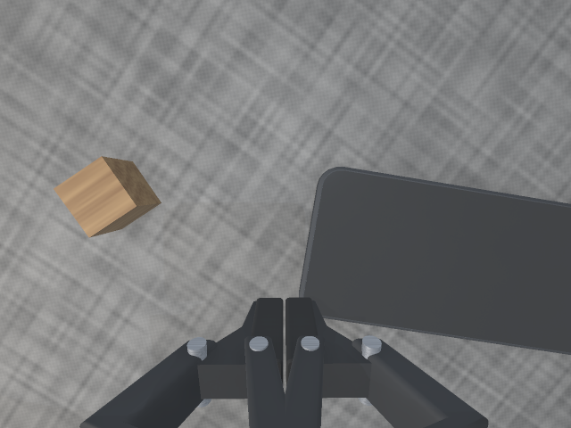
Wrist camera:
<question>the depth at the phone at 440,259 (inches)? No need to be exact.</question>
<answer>The phone at 440,259 sits about 6 inches away.</answer>
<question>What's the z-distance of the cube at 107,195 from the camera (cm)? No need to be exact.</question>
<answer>That's 12 centimetres.</answer>
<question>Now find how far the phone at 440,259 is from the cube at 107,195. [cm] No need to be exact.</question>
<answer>It's about 16 centimetres.</answer>
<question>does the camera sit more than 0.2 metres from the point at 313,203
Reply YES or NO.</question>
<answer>NO</answer>
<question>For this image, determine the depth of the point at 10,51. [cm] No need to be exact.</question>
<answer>The point at 10,51 sits about 14 centimetres away.</answer>
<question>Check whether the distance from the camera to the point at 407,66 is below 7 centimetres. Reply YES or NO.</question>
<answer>NO</answer>
